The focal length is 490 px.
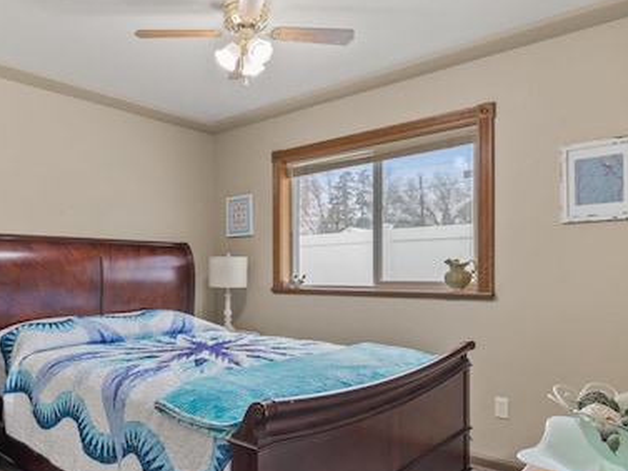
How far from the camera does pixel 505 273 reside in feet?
10.5

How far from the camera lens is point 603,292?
291cm

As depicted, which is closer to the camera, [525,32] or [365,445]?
[365,445]

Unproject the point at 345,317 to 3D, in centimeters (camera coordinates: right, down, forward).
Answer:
(22, 63, 379)

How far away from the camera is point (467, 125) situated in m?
3.43

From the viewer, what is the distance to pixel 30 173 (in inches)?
127

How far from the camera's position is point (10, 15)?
2.44 meters

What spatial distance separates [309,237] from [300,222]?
158 mm

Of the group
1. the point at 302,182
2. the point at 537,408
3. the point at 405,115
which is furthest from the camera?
the point at 302,182

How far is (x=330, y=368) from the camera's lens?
2244mm

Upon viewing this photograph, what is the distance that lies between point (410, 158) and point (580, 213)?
1.16 meters

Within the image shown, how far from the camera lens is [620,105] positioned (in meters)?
2.93

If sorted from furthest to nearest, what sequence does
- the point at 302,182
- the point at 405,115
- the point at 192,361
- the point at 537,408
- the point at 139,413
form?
the point at 302,182 → the point at 405,115 → the point at 537,408 → the point at 192,361 → the point at 139,413

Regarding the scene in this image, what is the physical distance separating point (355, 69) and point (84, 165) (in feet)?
6.98

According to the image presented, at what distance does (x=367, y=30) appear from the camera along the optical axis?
2.93 metres

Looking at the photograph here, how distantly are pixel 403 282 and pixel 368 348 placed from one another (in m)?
1.03

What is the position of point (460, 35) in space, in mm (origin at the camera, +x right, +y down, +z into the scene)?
(814, -1144, 3080)

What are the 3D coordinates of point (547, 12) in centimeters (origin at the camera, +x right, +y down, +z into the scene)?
(119, -116, 289)

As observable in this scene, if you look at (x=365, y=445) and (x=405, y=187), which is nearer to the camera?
(x=365, y=445)

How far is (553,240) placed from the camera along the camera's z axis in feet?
10.0

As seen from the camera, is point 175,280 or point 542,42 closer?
point 542,42

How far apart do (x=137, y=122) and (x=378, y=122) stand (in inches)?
78.1

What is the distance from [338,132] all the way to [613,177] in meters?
1.78
